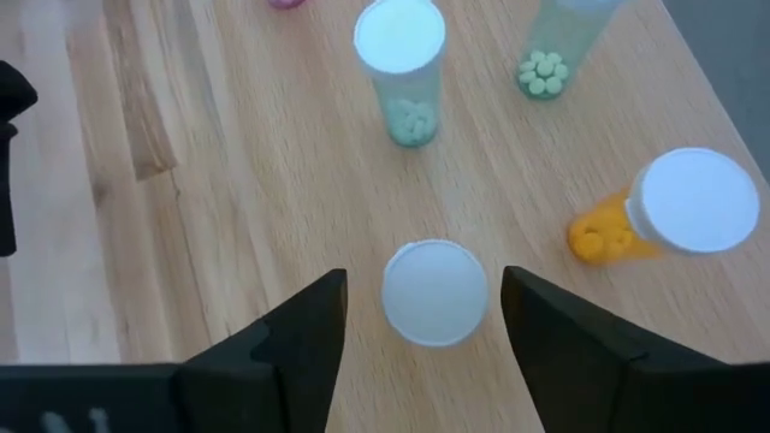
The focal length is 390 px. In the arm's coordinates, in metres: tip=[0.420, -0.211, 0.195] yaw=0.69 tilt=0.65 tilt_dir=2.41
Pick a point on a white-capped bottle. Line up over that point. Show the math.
White-capped bottle: at (434, 292)
Going straight down, the gripper lands at: (428, 284)
Error right in the image: about 0.001 m
Error up in the image: about -0.003 m
Image right, in the arm's axes = (cos(yaw), sin(yaw)) = (cos(0.69), sin(0.69)) = (0.771, 0.637)
Image up, in the arm's axes = (-sin(yaw), cos(yaw)) = (-0.637, 0.771)
Move = error right * image right + error up * image up = 0.001 * (0.771, 0.637) + (-0.003) * (-0.637, 0.771) = (0.003, -0.002) m
Goal = tip + move = (0.420, -0.211) + (0.003, -0.002) = (0.423, -0.213) m
Distance to move = sqrt(0.003^2 + (-0.002)^2) = 0.004 m
Lined up before the move (within 0.02 m)? 0.004 < 0.02, so yes
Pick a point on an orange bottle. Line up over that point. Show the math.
Orange bottle: at (674, 213)
Going straight down, the gripper lands at: (428, 284)
Error right in the image: about 0.060 m
Error up in the image: about 0.015 m
Image right, in the arm's axes = (cos(yaw), sin(yaw)) = (cos(0.69), sin(0.69)) = (0.771, 0.637)
Image up, in the arm's axes = (-sin(yaw), cos(yaw)) = (-0.637, 0.771)
Move = error right * image right + error up * image up = 0.060 * (0.771, 0.637) + 0.015 * (-0.637, 0.771) = (0.037, 0.050) m
Goal = tip + move = (0.420, -0.211) + (0.037, 0.050) = (0.457, -0.161) m
Distance to move = sqrt(0.037^2 + 0.050^2) = 0.062 m
Lined up before the move (within 0.02 m)? 0.062 >= 0.02, so no
